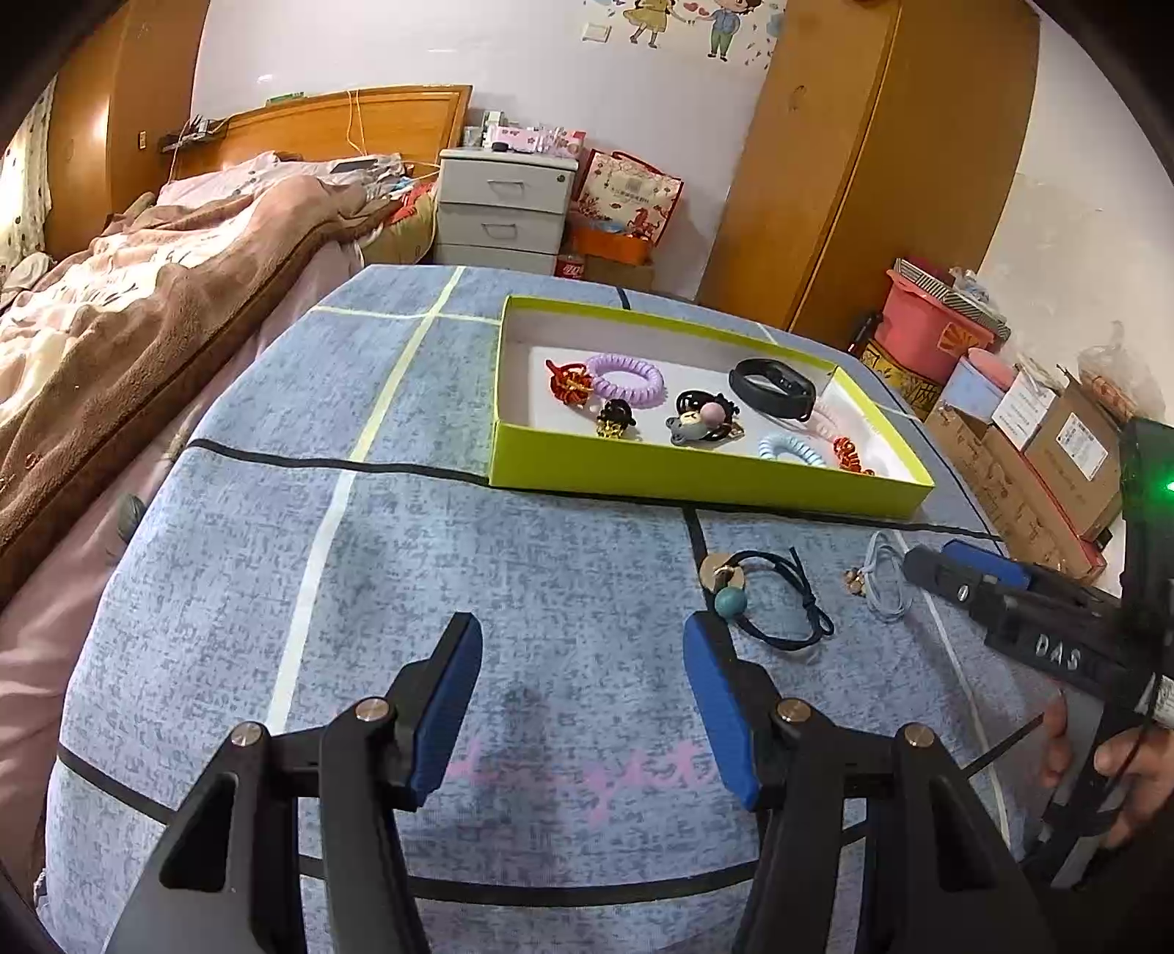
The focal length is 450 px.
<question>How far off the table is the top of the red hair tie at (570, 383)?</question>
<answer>It reaches 0.7 in.</answer>
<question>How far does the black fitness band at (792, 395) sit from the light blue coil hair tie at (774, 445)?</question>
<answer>The distance is about 1.9 in.</answer>
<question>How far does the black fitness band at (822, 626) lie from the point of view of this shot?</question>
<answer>Depth: 6.9 in.</answer>
